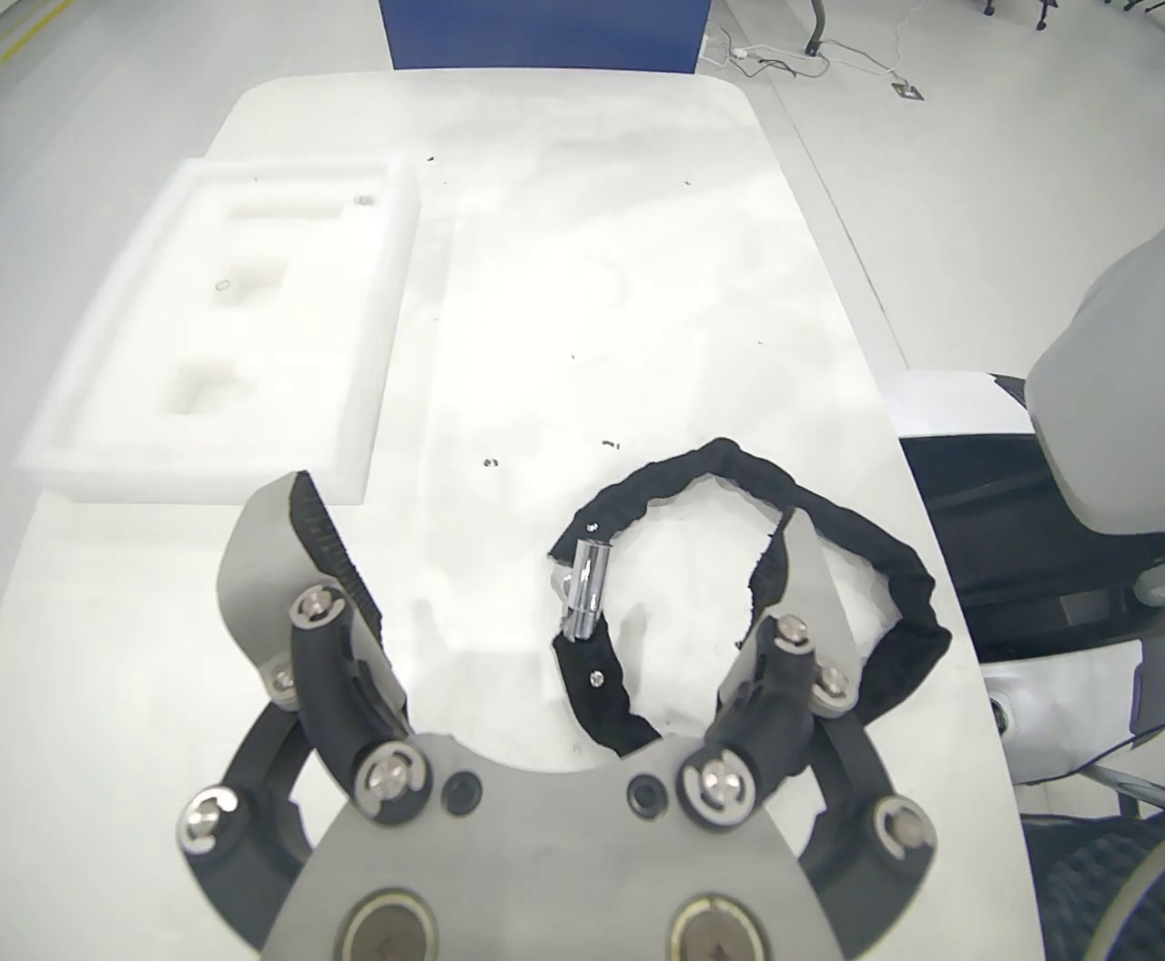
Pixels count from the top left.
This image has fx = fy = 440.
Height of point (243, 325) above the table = 2.6 cm
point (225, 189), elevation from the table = 2.6 cm
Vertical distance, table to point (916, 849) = 18.2 cm
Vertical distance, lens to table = 25.4 cm
